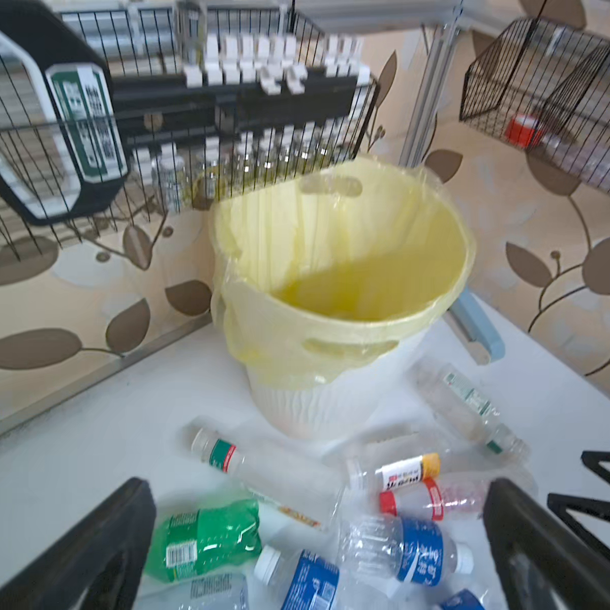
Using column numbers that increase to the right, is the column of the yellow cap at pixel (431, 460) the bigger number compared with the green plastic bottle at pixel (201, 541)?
yes
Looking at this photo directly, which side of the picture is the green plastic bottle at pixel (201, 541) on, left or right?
left
